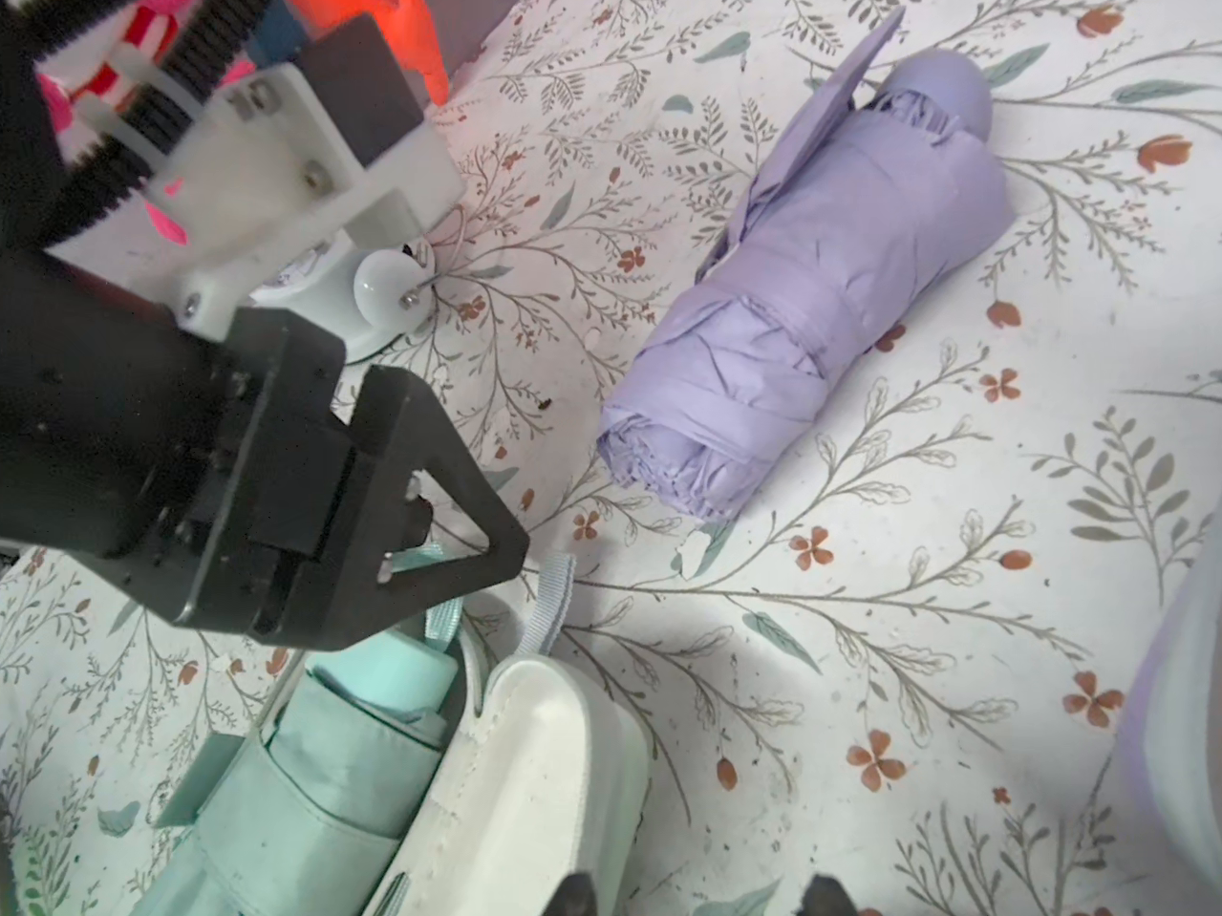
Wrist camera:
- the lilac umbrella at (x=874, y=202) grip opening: 6 centimeters
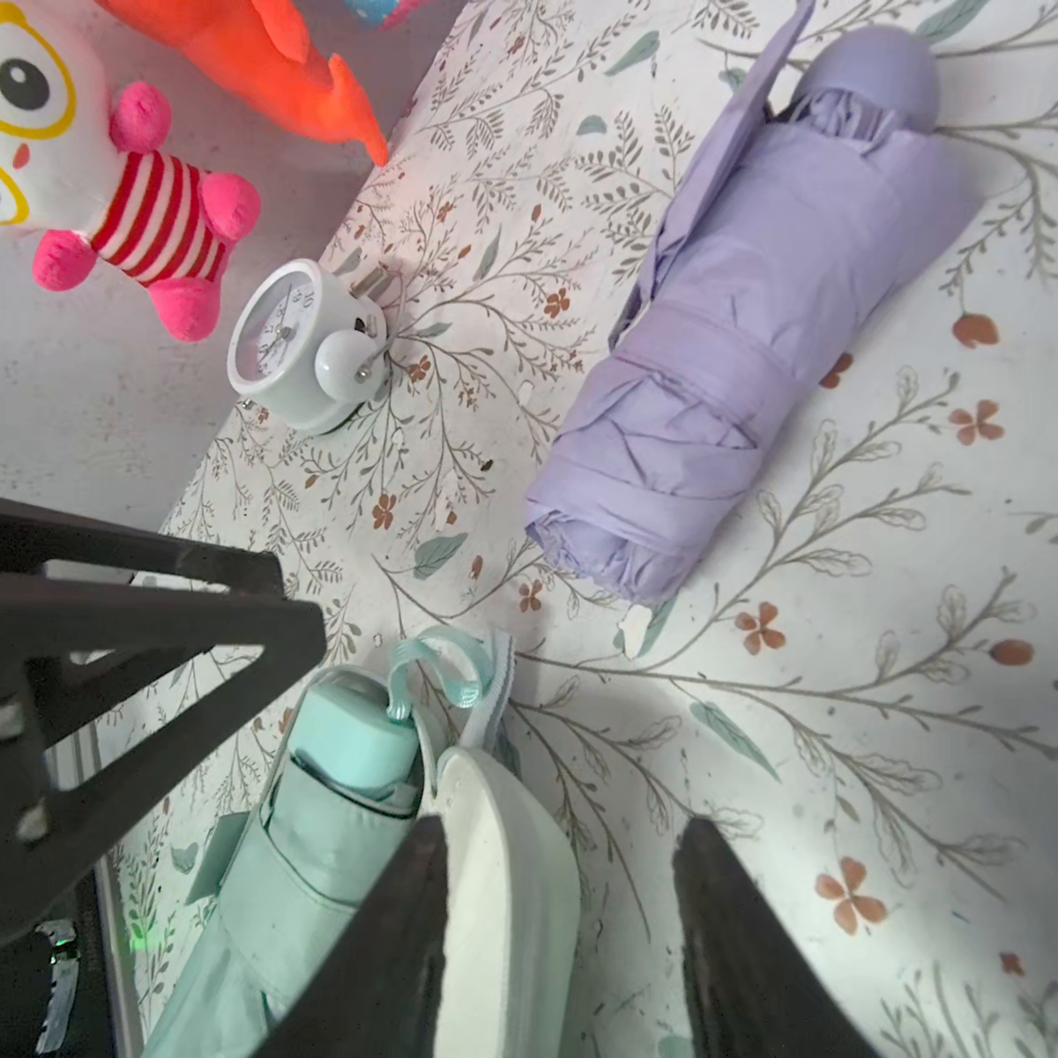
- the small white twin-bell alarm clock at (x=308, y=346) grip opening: 7 centimeters
